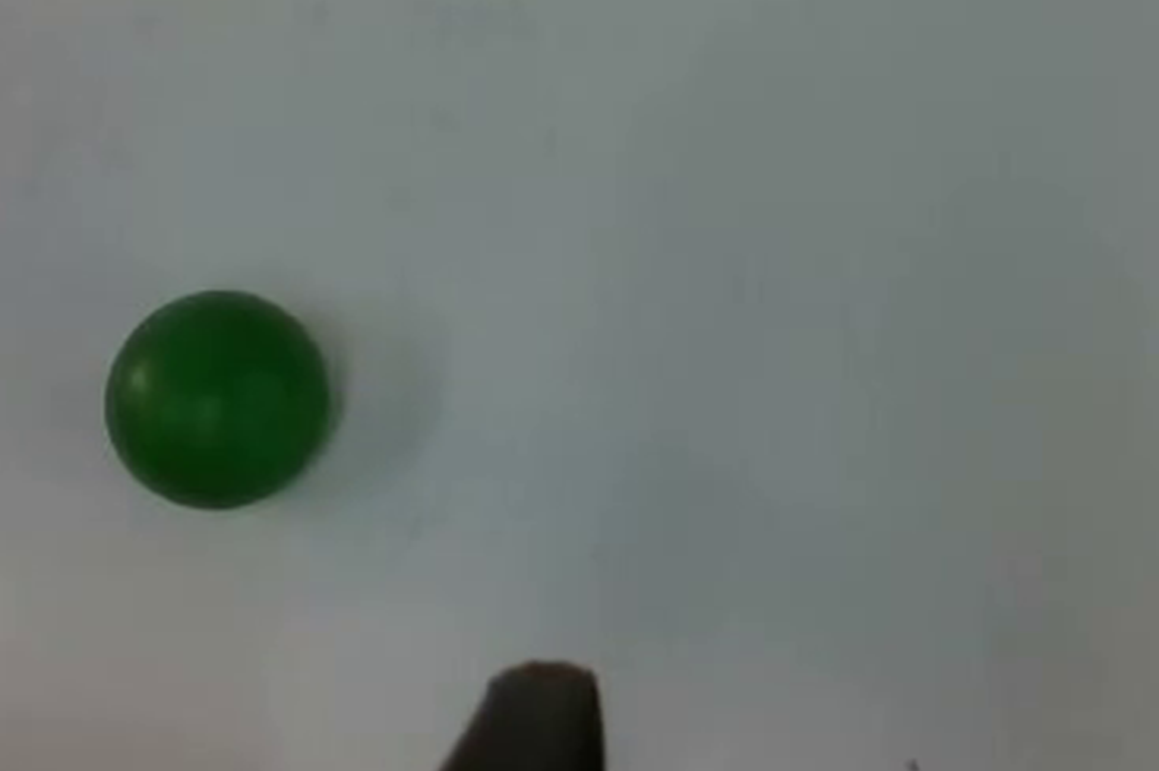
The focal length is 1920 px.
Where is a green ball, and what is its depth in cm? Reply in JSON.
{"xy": [222, 383], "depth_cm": 38.3}
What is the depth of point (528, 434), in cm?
41.5
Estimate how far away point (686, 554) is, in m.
0.40
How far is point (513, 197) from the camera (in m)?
0.44
